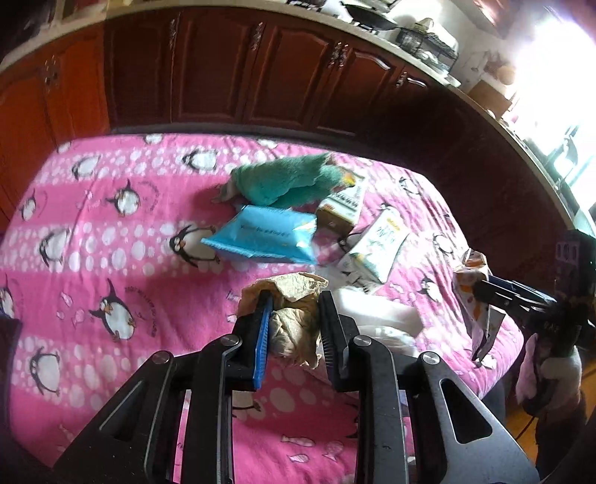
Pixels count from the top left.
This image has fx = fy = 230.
[request] Is the blue packet over 9.2 cm across? Write 1 for yes and 0 for no.
[reply] 0
[request] With the gripper camera view in mind, would the teal fuzzy sock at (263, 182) be wider than 2 cm? Write 1 for yes and 0 for no.
[reply] 1
